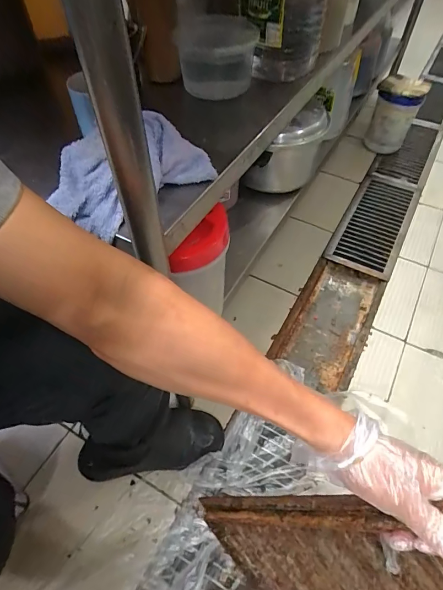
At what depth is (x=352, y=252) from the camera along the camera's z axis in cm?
121.7

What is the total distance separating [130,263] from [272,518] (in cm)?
40.5

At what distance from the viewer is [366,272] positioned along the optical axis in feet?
3.673

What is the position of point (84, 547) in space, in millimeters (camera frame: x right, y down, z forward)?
(-259, 476, 677)

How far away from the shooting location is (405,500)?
1.018 feet

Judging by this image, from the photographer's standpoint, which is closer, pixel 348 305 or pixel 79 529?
pixel 79 529

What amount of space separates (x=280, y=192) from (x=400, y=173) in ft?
2.410

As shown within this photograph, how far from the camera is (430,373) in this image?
0.917 metres

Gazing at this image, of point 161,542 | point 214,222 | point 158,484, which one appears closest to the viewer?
point 214,222

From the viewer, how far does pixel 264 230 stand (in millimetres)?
1007

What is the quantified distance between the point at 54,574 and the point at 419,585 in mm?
621

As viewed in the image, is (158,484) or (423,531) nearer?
(423,531)

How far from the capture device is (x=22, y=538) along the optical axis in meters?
0.689

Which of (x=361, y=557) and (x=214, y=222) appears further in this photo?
(x=214, y=222)

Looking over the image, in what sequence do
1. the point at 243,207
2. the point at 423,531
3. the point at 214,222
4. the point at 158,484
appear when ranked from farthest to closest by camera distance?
the point at 243,207, the point at 158,484, the point at 214,222, the point at 423,531

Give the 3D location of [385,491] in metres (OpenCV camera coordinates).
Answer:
(0.143, 0.172, 0.314)

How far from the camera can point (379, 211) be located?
1.298 meters

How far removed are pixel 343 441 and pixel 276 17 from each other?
0.645 meters

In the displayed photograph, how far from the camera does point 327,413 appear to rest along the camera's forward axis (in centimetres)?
33.8

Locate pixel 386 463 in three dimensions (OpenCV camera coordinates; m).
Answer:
(0.146, 0.149, 0.319)

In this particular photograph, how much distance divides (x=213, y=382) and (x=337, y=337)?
0.764 m

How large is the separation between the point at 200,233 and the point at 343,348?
0.602 metres

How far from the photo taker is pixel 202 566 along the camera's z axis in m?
0.628
